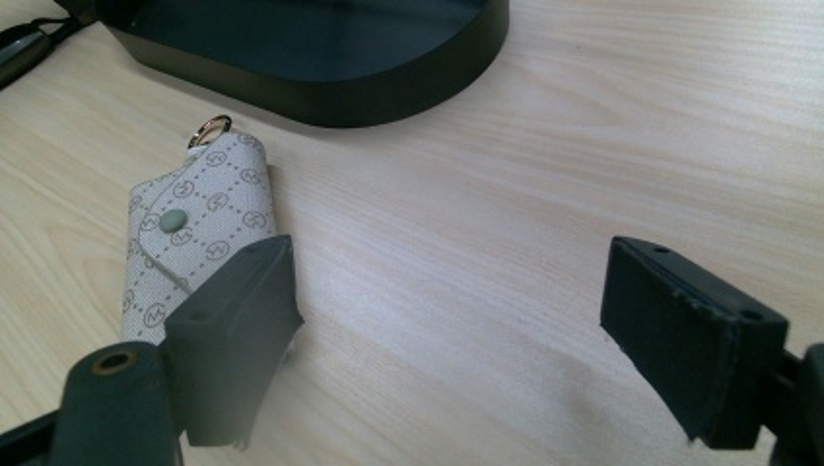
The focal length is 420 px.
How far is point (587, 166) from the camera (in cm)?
17.2
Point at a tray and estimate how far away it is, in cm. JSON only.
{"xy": [321, 88], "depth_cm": 19.0}
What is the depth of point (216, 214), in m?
0.163
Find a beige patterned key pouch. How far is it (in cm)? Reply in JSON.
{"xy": [189, 241], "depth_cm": 15.6}
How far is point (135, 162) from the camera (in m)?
0.230
